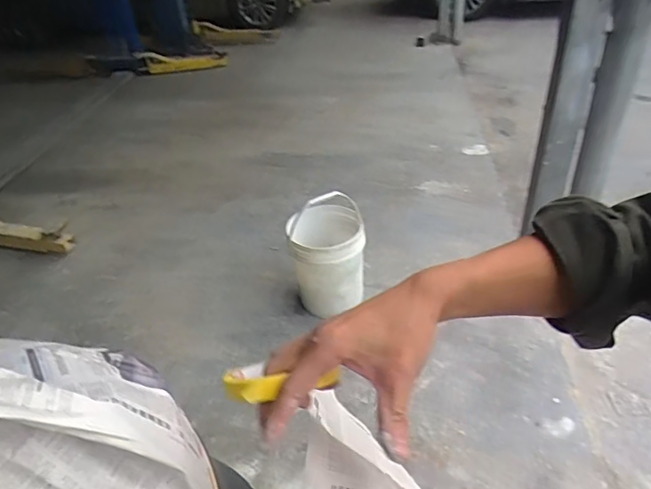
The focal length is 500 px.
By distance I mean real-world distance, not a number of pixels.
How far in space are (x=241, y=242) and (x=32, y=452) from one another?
1887mm

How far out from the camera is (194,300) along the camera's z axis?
7.044 feet

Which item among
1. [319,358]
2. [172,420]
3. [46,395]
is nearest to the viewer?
[319,358]

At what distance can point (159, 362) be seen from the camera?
1875 millimetres

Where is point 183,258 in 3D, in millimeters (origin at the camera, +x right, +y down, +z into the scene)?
(-659, 68, 2314)

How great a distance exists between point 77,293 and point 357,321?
2.036 metres

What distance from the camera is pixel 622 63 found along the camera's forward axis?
4.933 feet

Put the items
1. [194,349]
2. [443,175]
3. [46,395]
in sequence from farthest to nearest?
1. [443,175]
2. [194,349]
3. [46,395]

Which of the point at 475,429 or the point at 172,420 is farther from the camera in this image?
the point at 475,429

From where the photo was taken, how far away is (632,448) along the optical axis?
148.2cm

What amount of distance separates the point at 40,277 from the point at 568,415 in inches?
90.10

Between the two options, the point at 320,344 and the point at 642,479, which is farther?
the point at 642,479

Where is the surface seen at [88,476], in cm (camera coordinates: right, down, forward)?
(-24.0, 23.5, 50.0)

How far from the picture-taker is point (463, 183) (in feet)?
8.791

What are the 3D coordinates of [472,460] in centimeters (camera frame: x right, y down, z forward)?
(44.4, 64.9, 147.6)

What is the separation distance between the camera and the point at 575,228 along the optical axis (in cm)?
38.1

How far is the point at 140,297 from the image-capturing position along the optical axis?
2.148m

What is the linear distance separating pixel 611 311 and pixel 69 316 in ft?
6.804

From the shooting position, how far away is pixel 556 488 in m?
1.392

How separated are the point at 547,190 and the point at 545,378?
25.30 inches

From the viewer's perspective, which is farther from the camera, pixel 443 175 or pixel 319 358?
pixel 443 175

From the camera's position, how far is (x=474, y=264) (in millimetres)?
387

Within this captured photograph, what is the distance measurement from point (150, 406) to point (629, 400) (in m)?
1.613
